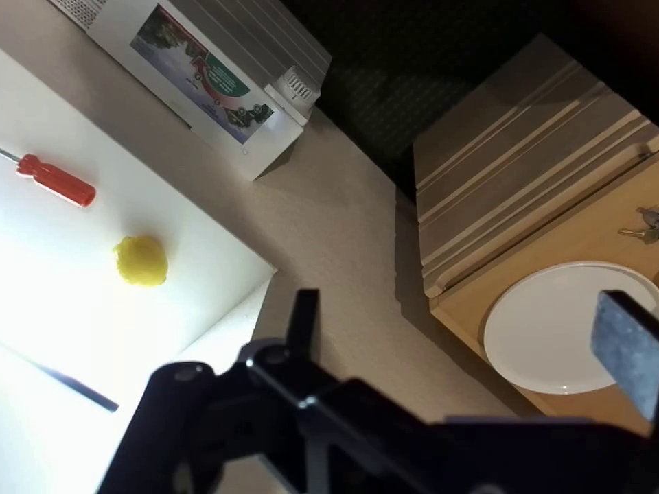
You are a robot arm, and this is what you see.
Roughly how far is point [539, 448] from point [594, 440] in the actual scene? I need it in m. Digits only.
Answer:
0.011
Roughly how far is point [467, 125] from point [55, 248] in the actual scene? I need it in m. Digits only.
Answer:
0.860
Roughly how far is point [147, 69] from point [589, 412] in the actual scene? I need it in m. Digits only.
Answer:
0.897
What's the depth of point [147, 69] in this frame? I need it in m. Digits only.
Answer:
0.741
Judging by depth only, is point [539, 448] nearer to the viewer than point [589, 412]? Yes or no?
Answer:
yes
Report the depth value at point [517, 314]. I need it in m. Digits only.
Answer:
0.746
